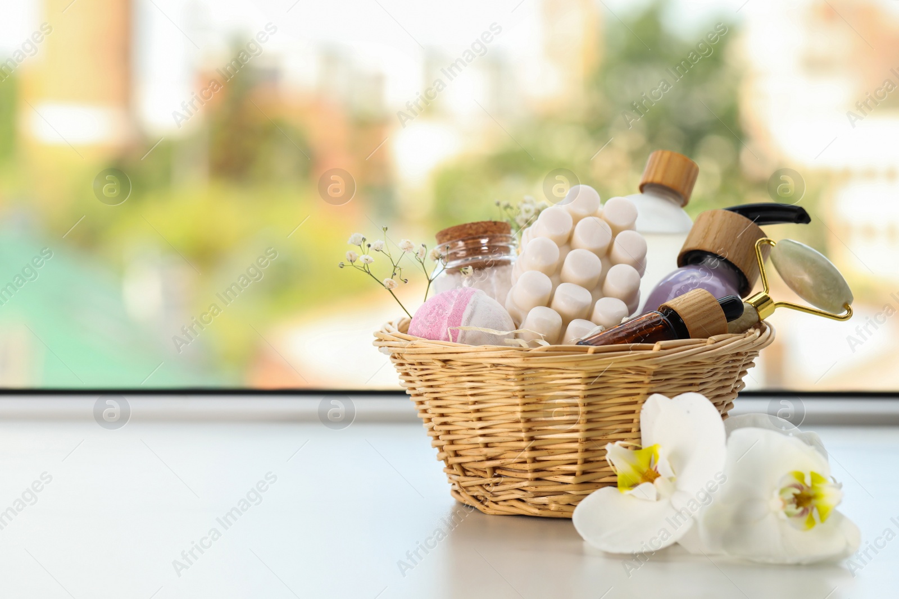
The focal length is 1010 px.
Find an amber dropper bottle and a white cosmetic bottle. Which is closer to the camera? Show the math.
Amber dropper bottle: pixel (675, 320), depth ≈ 57.9 cm
White cosmetic bottle: pixel (663, 213), depth ≈ 71.0 cm
Compare the depths: 57.9 < 71.0
Closer: amber dropper bottle
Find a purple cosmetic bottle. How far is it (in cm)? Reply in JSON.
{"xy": [722, 252], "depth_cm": 63.5}
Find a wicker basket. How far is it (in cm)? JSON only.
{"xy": [549, 408], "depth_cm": 57.0}
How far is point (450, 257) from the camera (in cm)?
68.0
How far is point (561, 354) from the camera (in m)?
0.55
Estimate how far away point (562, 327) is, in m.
0.62
